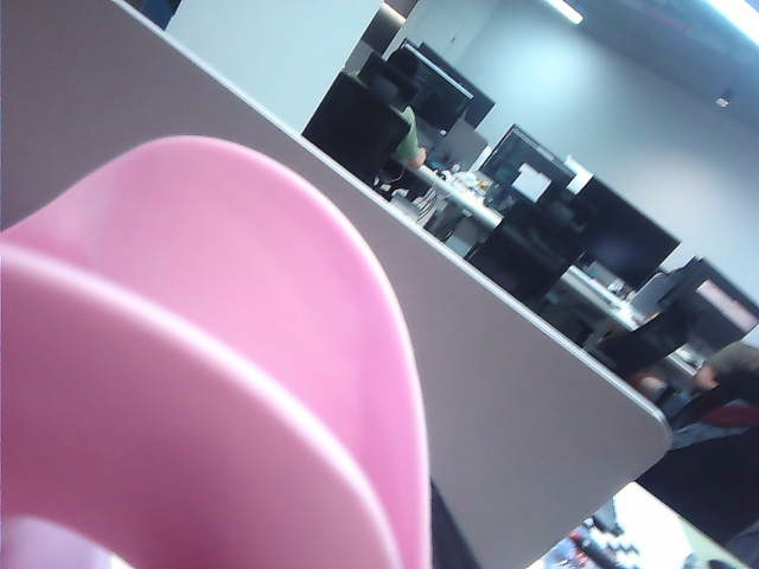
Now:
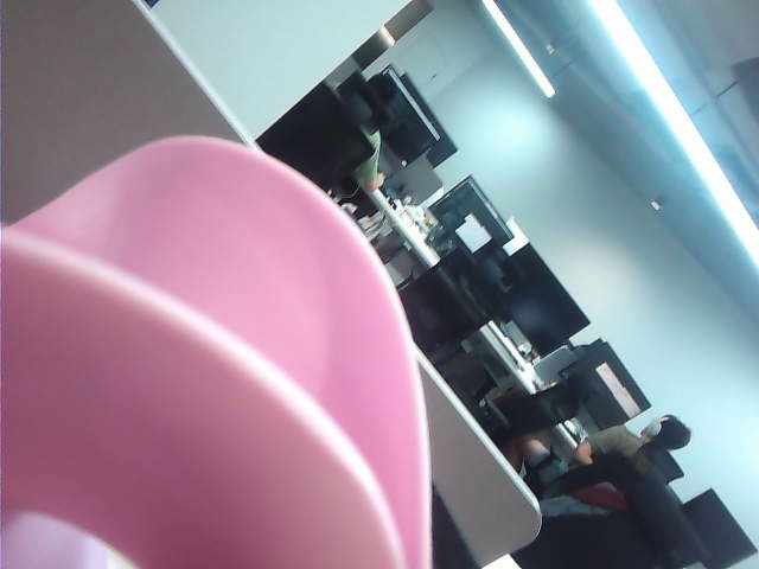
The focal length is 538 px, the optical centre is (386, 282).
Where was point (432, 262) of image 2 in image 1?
[495, 223]
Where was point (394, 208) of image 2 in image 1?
[444, 179]
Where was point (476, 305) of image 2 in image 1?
[552, 254]
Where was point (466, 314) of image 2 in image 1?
[544, 266]
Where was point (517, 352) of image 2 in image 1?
[608, 292]
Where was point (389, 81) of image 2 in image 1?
[408, 54]
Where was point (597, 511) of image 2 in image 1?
[731, 432]
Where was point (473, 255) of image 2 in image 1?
[537, 204]
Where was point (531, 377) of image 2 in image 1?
[629, 314]
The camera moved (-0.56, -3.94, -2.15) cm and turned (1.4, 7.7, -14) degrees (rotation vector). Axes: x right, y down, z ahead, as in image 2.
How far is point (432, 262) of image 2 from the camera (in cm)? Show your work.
In image 1: (495, 223)
Lens distortion: small
Without the rotation = (495, 223) rotated by (-1.4, -7.7, 14) degrees = (431, 256)
Disparity in y = 256 - 262 = -6 px, too small to triangulate
Estimated depth ≈ 334.9 cm
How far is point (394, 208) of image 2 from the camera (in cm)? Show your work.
In image 1: (444, 179)
Lens distortion: small
Without the rotation = (444, 179) rotated by (-1.4, -7.7, 14) degrees = (393, 201)
Disparity in y = 201 - 208 = -7 px, too small to triangulate
Estimated depth ≈ 352.2 cm
